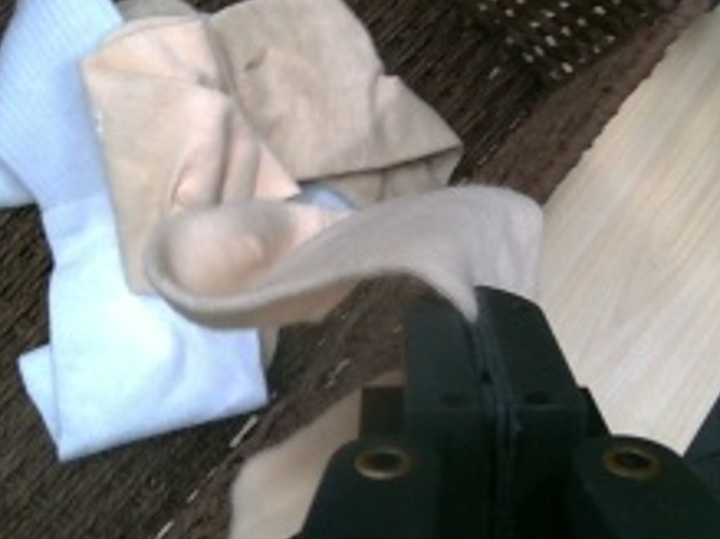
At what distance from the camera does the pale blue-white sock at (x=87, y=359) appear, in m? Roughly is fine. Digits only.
0.28
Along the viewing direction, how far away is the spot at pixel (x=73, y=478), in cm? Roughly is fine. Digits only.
28
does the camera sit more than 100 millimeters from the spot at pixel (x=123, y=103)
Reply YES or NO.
YES
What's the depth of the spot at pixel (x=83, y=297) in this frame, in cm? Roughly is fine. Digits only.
28
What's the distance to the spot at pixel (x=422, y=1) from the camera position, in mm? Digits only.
352
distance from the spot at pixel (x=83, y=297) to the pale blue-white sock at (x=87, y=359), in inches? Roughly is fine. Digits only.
1
